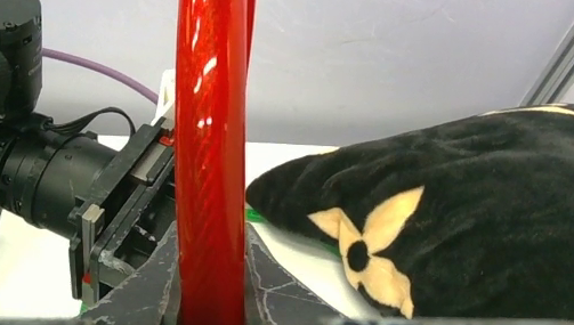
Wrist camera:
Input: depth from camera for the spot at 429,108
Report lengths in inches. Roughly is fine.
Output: 30 in
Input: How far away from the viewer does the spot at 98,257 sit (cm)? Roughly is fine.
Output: 21 cm
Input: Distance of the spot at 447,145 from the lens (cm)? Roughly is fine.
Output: 48 cm
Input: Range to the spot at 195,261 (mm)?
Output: 91 mm
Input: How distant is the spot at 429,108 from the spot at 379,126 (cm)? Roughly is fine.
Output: 7 cm
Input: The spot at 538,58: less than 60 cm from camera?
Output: no
